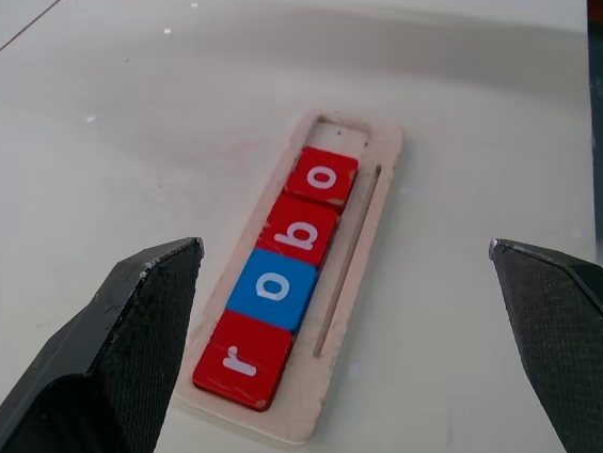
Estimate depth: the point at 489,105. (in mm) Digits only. 248
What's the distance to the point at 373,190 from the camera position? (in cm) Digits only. 21.3
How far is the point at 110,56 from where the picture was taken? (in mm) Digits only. 274
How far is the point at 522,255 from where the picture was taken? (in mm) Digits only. 87
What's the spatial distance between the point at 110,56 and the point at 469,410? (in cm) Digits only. 28.6
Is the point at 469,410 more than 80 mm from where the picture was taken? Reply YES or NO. YES
